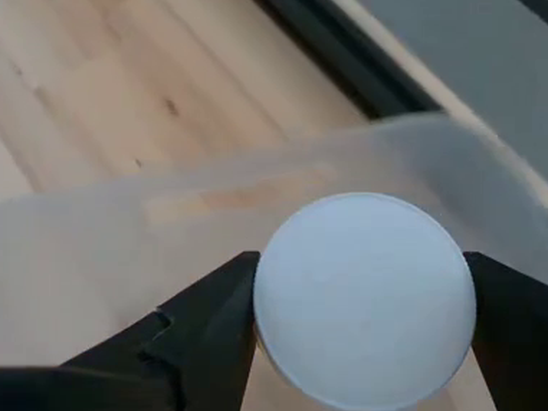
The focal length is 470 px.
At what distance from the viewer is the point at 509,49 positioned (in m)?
1.020

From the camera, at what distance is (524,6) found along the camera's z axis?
1.105 metres

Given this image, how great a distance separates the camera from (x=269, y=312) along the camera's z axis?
93mm

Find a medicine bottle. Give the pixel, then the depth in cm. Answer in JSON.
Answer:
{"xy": [363, 298], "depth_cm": 9.2}

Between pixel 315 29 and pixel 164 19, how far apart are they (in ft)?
0.249

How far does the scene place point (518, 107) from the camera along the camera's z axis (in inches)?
37.81

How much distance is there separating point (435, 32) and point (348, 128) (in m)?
0.970

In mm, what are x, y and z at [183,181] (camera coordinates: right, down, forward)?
(-37, -10, 200)

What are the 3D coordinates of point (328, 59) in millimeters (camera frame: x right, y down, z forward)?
(25, -67, 209)

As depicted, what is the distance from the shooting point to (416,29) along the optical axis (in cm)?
103.5

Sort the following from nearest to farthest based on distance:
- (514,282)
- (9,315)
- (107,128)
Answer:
(514,282), (9,315), (107,128)

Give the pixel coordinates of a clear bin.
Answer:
(81, 245)

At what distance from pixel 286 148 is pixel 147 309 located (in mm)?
85

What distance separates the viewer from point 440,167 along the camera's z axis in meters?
0.116

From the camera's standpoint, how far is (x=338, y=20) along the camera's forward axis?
201 millimetres

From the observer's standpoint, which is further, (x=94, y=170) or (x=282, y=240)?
(x=94, y=170)

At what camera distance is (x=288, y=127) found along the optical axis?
20.6 cm

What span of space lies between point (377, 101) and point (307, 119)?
0.106ft

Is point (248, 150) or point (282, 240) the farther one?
point (248, 150)
